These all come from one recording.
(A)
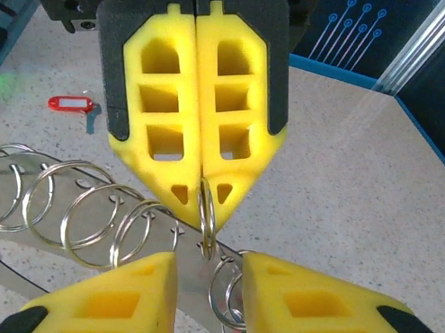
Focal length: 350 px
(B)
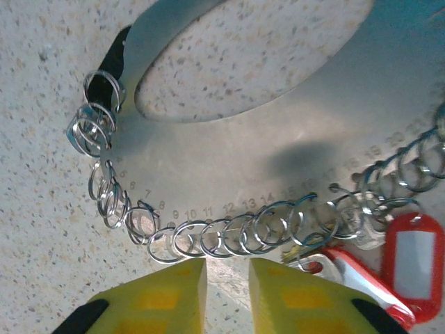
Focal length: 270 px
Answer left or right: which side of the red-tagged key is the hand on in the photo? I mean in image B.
Left
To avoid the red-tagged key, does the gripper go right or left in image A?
Right
